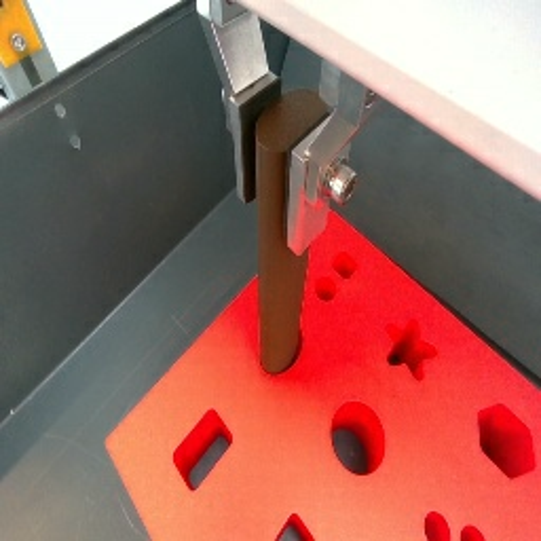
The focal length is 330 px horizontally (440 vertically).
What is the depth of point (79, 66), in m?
0.247
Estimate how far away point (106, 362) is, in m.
0.293
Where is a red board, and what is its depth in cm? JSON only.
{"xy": [449, 432], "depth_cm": 21.2}
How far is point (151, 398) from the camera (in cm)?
22.7
